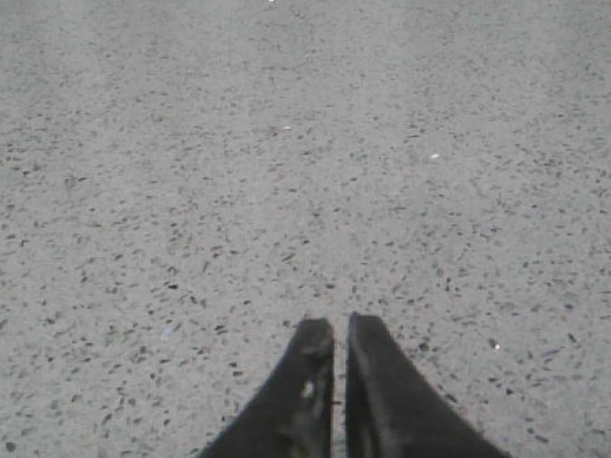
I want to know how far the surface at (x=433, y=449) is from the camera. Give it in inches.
2.8
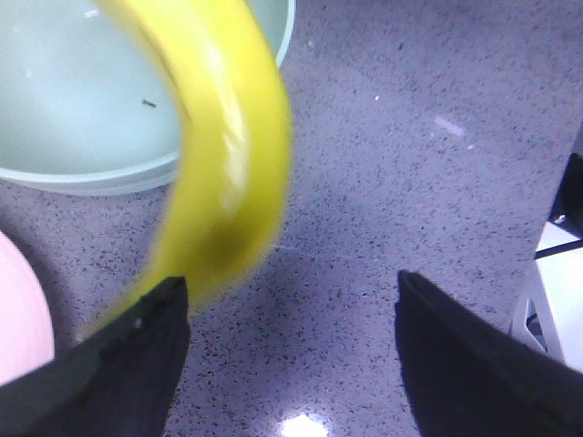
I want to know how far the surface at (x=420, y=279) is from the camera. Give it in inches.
4.4
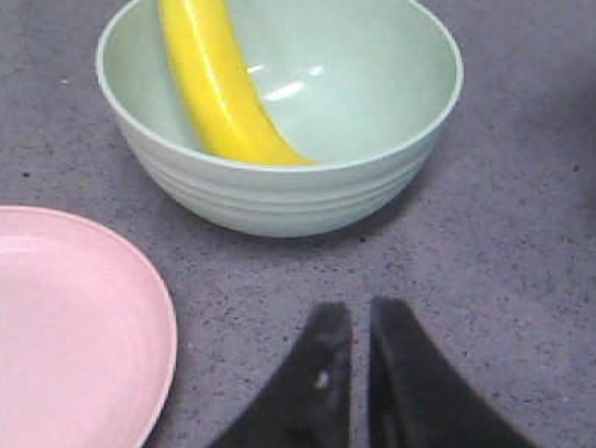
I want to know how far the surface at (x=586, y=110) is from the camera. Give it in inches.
21.1
